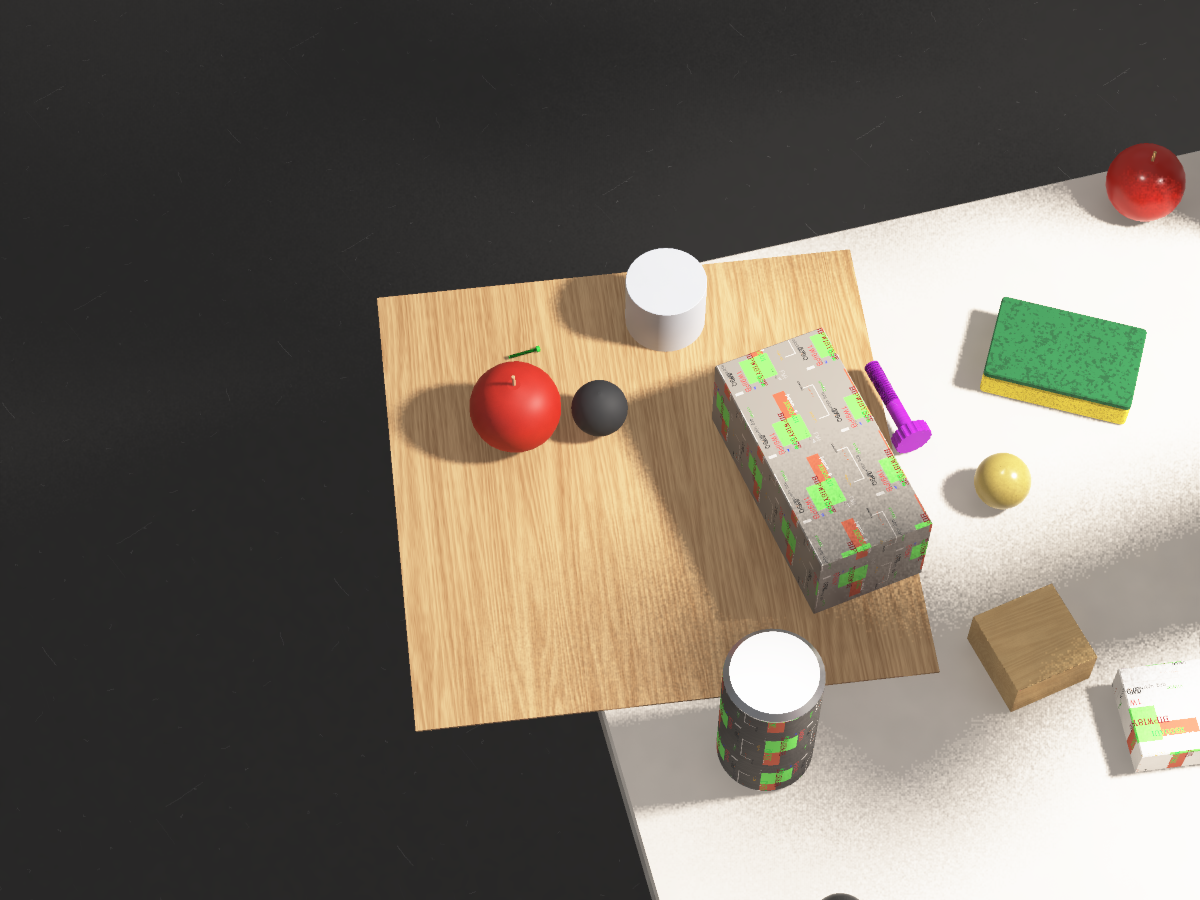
In the actual world, the ball at <1002, 480> is how far from the spot at pixel <1005, 562>? Answer in a sentence.
They're about 0.06 m apart.
Q: distance between the spot at pixel <800, 743> and the cylinder at <665, 299>? Tell me briefly.
roughly 0.37 m
what is distance of the box at <820, 470> to the camera
Tell me briefly.
Roughly 1.66 m from the viewpoint.
Of the spot at pixel <800, 743> and the spot at pixel <51, 819>, is the latter farther from the camera?
Yes.
How far into the scene is the ball at <1002, 480>, counting from the camera? Tell me briefly.
Estimated at 1.70 m.
Distance of the cylinder at <665, 299> from the lens? Tell me briefly.
1.76 m from the camera.
What's the camera depth reading for the spot at pixel <609, 415>? Tell me briefly.
Close to 1.73 m.
